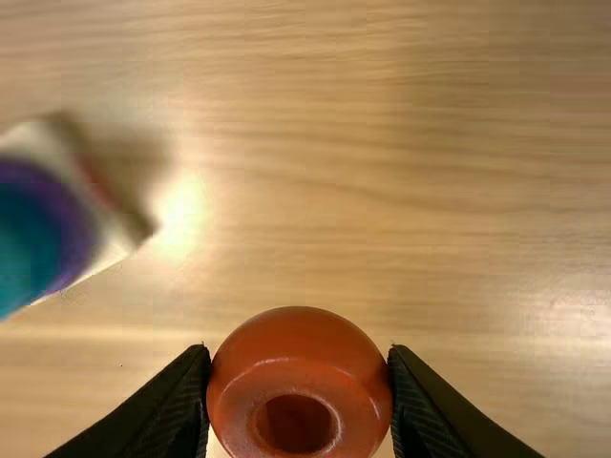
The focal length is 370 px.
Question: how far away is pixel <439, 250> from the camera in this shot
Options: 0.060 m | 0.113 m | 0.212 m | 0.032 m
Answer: 0.212 m

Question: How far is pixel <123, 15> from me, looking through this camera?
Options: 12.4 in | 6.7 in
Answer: 6.7 in

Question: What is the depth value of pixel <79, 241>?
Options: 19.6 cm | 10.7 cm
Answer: 19.6 cm

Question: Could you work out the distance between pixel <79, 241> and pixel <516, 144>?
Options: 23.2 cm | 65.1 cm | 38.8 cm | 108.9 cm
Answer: 23.2 cm

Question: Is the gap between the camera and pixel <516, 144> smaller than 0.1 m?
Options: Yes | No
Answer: No

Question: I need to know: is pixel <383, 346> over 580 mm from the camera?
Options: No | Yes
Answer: No

